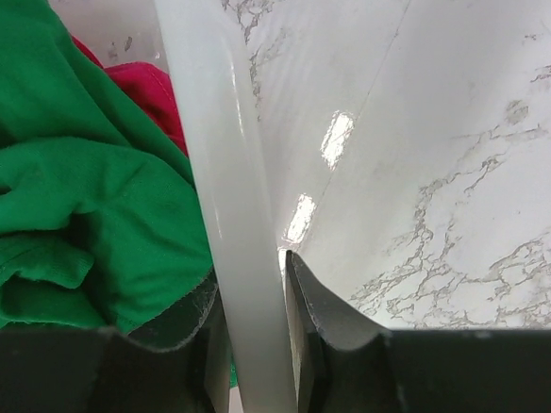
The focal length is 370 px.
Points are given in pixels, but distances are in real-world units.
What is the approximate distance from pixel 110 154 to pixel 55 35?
47 millimetres

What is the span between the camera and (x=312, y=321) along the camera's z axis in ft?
0.268

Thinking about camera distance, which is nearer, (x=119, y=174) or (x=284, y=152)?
(x=119, y=174)

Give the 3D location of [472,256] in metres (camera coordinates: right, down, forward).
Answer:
(0.129, 0.033, 0.243)

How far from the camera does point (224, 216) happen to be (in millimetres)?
92

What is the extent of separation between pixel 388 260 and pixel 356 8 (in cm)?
15.3

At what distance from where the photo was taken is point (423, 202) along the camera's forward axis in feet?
0.750

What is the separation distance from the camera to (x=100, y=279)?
6.10 inches

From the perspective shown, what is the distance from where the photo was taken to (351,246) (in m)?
0.243

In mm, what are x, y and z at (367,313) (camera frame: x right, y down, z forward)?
(66, 77, 265)

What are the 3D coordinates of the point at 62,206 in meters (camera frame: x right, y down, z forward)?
(-0.077, 0.000, 0.130)

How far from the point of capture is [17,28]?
0.123 m

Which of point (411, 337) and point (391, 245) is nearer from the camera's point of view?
point (411, 337)

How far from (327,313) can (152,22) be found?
0.178 m

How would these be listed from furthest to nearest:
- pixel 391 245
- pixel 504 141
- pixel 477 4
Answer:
1. pixel 391 245
2. pixel 504 141
3. pixel 477 4

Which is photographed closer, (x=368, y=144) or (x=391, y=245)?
(x=368, y=144)

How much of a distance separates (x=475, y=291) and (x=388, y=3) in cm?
19.3

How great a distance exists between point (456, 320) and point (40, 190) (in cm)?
26.8

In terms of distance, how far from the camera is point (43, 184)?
12.5cm

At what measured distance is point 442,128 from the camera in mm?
210

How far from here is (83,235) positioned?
147mm

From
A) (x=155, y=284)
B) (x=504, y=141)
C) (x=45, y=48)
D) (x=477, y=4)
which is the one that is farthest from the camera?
(x=504, y=141)

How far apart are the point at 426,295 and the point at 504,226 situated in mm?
67
